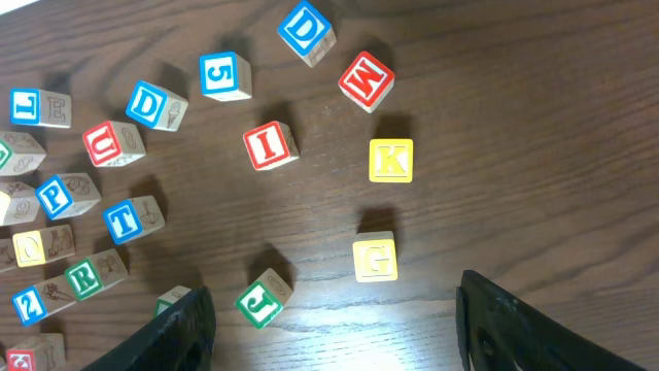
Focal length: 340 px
**In which direction, leftward or rightward from the camera, would a sideways sweep of the yellow block at pixel <28, 243> bring it into contact with the red-lettered cube at pixel <367, 78>?**
Rightward.

**If you rotated the image a full 360 degrees, which side of the yellow block at pixel <28, 243> would the yellow cube at pixel <392, 150> be on, left or right?**
Right.

**In top-left-origin pixel coordinates, would checking whether the y of the yellow cube at pixel <392, 150> exceeds the y of the yellow block at pixel <28, 243> return true?**
No.

